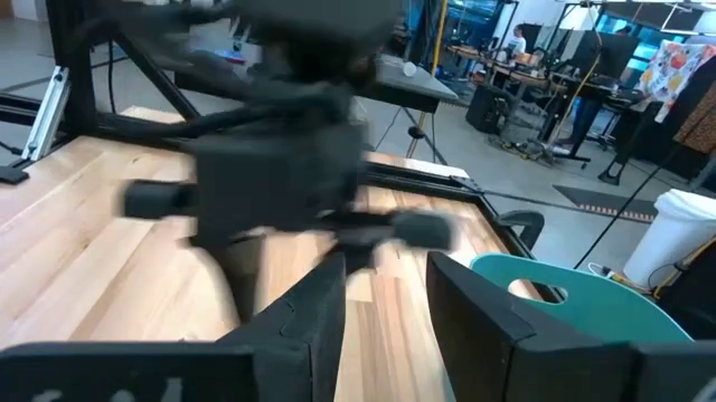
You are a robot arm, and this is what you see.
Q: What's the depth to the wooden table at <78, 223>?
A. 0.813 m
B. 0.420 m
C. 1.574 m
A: B
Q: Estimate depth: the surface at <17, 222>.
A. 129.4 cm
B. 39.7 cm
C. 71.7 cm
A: B
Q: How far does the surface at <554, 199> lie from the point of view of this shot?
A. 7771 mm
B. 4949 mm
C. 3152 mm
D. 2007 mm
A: C
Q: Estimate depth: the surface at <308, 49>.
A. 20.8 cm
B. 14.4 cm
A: B
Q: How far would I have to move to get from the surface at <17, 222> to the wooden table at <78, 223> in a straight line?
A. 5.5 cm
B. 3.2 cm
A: A
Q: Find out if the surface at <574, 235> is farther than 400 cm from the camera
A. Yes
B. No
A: B
